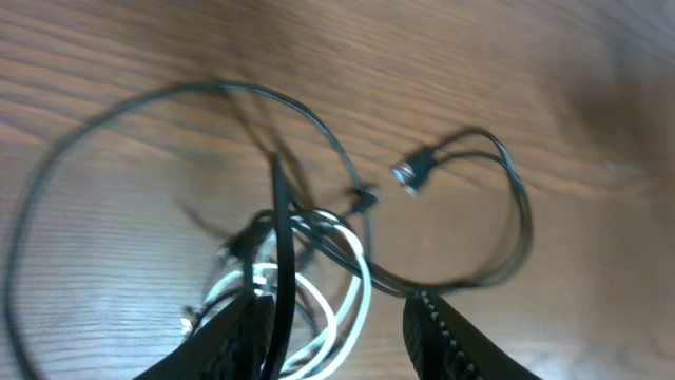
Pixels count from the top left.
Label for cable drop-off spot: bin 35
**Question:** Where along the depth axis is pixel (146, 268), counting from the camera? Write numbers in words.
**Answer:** two hundred thirty millimetres

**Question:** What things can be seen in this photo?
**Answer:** There are black cables, a looped white cable, a small connector, a wooden surface and black gripper fingers.

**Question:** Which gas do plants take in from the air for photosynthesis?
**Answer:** Plants take in carbon dioxide for photosynthesis.

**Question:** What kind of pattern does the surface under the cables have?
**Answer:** It has a streaky brown wood-grain pattern.

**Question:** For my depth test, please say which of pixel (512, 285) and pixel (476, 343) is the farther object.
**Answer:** pixel (512, 285)

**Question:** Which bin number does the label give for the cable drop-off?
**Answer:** The label gives bin 35.

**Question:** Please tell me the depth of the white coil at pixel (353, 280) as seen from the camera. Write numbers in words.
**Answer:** two hundred ninety millimetres

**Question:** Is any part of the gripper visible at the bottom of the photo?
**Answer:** Yes, it is.

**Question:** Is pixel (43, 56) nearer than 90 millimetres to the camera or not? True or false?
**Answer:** false

